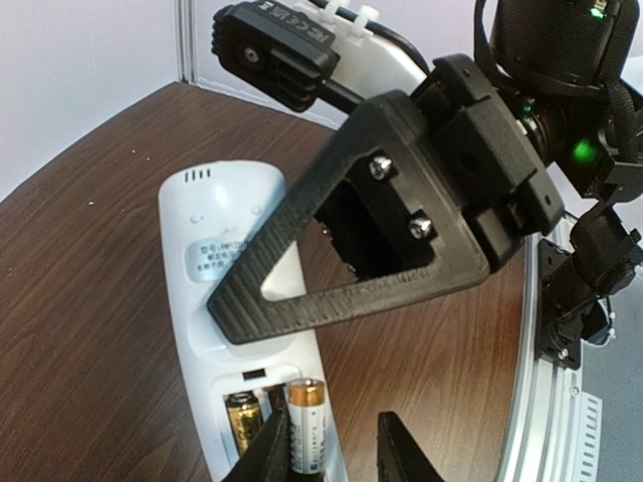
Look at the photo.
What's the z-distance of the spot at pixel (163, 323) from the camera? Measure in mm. The depth is 286 millimeters.
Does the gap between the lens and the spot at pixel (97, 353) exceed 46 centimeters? No.
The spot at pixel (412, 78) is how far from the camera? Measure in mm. 113 millimeters from the camera.
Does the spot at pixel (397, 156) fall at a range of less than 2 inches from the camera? No.
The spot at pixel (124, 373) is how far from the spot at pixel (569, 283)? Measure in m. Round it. Just about 0.47 meters.
